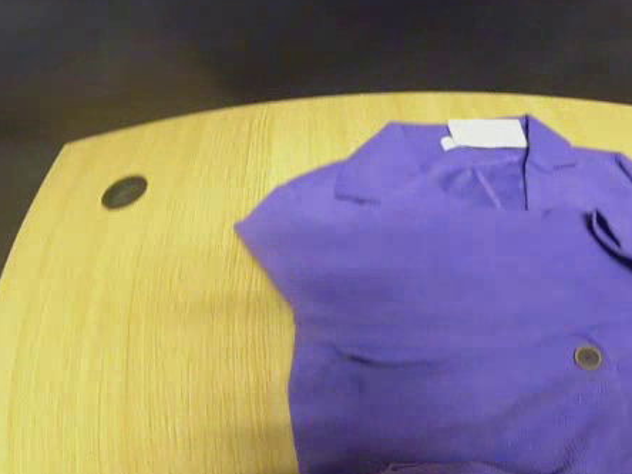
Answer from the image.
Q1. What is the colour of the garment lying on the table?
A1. The garment is purple.

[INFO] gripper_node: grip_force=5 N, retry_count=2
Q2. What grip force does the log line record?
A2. 5 N

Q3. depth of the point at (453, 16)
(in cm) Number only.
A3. 45.2

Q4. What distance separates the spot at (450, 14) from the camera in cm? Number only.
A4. 45.0

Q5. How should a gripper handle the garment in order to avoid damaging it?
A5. It should grasp the fabric gently and avoid pulling on the button.

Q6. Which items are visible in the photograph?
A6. A collared garment with a button and a wooden table with a dark round spot are visible.

